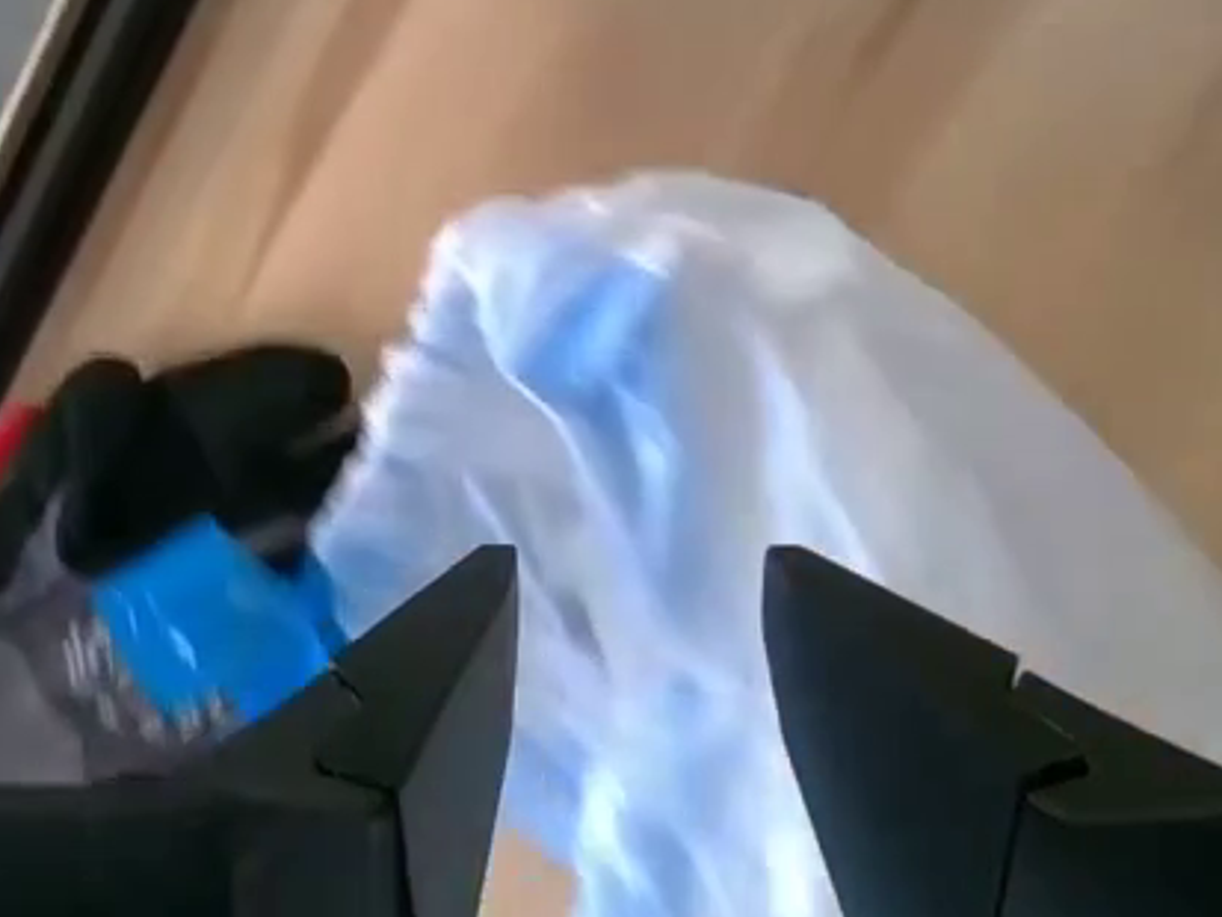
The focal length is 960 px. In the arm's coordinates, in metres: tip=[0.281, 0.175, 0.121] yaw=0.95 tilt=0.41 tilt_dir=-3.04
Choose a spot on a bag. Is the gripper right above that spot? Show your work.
Bag: at (682, 394)
Spot straight below the gripper: (694, 527)
Gap right in the image ≈ -0.002 m
Gap up in the image ≈ 0.022 m
Image right, in the arm's axes = (cos(yaw), sin(yaw)) = (cos(0.95), sin(0.95)) = (0.582, 0.813)
Image up, in the arm's axes = (-sin(yaw), cos(yaw)) = (-0.813, 0.582)
Move = gap right * image right + gap up * image up = -0.002 * (0.582, 0.813) + 0.022 * (-0.813, 0.582) = (-0.019, 0.011) m
Target = tip + move = (0.281, 0.175) + (-0.019, 0.011) = (0.262, 0.186) m
Length of the move = sqrt((-0.019)^2 + 0.011^2) = 0.022 m
Lined up (within 0.02 m)? 0.022 >= 0.02, so no
